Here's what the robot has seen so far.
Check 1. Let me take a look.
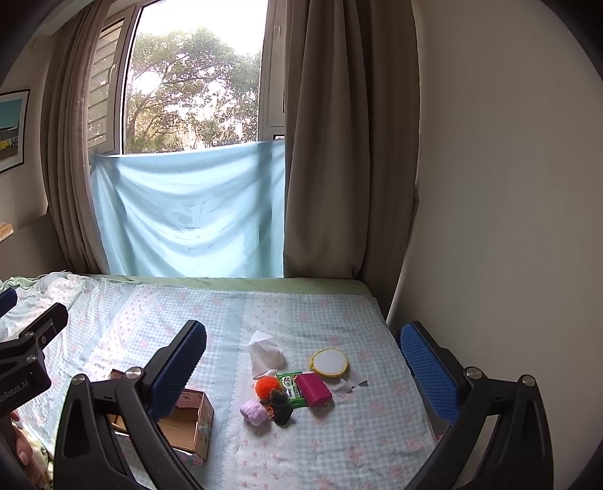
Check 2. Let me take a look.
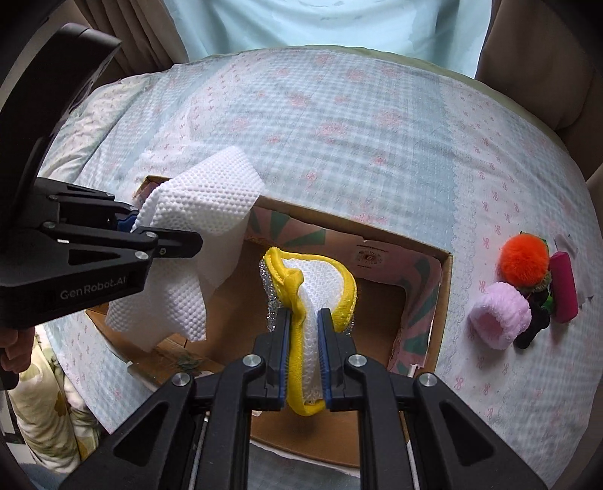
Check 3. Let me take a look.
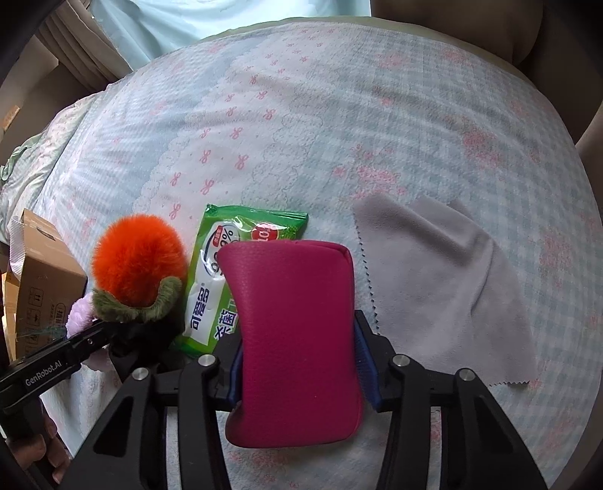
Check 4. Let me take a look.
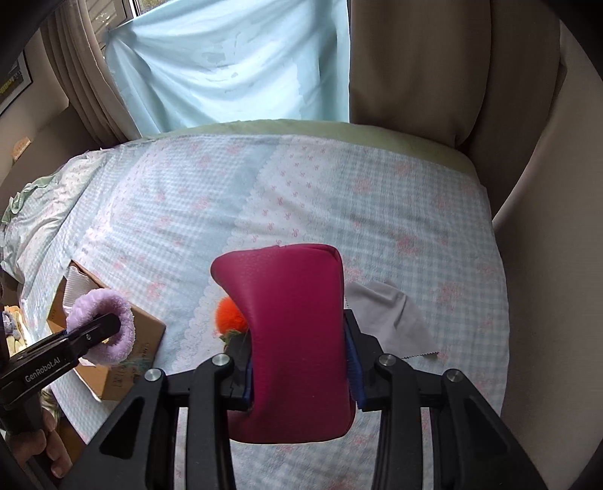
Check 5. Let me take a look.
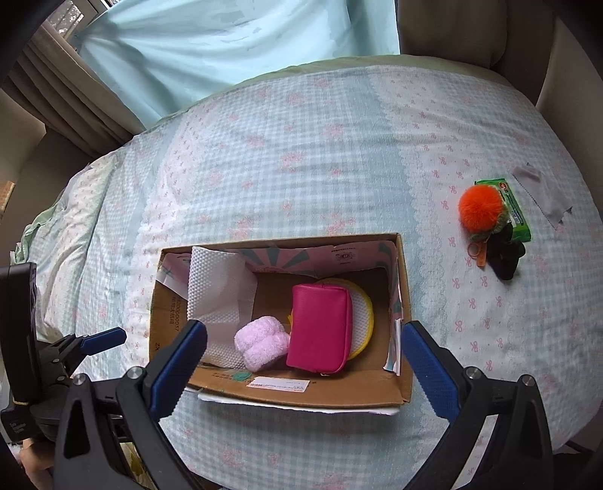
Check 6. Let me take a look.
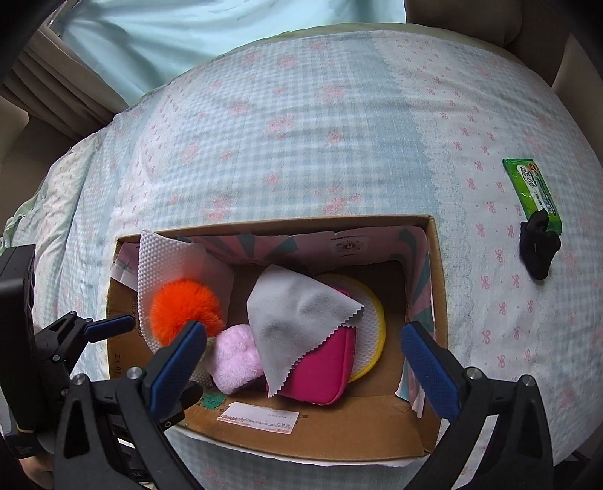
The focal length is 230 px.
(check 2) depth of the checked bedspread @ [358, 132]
318 millimetres
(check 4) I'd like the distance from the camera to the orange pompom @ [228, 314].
292 millimetres
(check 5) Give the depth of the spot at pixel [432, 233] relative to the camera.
303 millimetres
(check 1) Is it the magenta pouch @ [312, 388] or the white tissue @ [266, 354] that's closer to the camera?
the magenta pouch
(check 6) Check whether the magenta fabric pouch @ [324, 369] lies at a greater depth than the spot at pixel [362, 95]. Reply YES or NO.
NO
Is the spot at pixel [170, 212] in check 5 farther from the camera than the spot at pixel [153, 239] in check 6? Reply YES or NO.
YES
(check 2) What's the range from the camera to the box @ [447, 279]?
140 millimetres
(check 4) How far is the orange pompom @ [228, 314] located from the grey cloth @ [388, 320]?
227 millimetres
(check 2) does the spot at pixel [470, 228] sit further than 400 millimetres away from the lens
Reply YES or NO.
NO
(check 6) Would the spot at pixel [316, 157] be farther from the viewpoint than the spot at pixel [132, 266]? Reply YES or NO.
YES
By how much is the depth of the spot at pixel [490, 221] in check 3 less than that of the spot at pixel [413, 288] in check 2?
80 millimetres
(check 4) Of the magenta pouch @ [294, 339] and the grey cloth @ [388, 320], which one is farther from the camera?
the grey cloth
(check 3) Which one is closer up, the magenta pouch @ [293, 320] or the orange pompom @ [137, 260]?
the magenta pouch
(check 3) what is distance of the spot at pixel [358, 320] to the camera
103 millimetres
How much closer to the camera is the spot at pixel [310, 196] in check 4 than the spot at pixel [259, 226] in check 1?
763 millimetres
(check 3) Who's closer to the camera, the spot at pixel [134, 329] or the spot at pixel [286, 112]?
the spot at pixel [134, 329]
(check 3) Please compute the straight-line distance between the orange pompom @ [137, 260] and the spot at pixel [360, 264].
134 millimetres
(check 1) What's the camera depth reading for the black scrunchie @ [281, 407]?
500 millimetres
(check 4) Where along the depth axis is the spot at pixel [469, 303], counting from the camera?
300 millimetres
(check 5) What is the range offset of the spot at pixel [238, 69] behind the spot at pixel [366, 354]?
437 millimetres
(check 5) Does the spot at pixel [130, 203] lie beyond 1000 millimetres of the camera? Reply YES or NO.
NO
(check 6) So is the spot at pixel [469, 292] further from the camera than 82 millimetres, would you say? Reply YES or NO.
YES
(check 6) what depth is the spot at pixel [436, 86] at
260 millimetres
